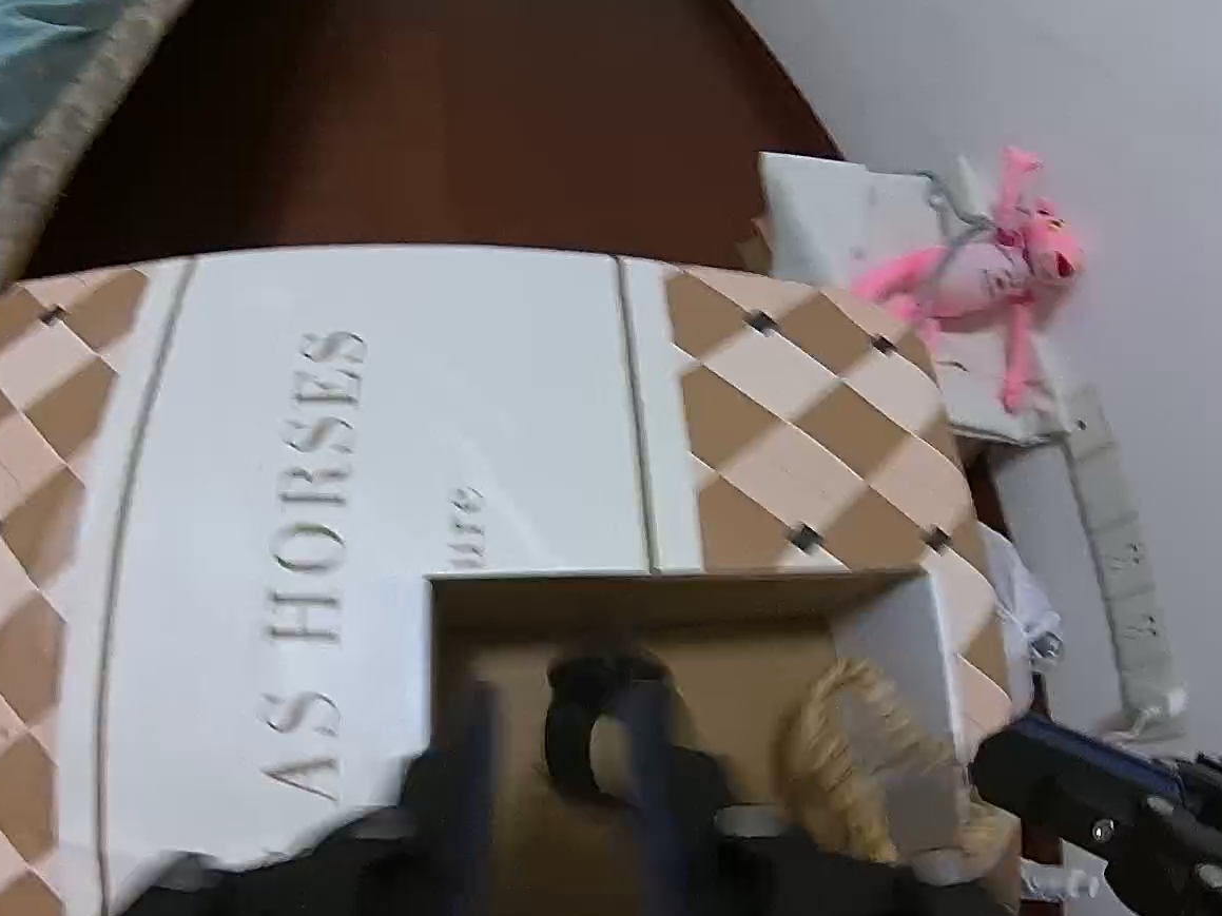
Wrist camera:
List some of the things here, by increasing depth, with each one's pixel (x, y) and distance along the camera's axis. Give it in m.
pink plush toy: [1025, 251]; 0.577 m
white plastic bag: [1030, 626]; 0.599 m

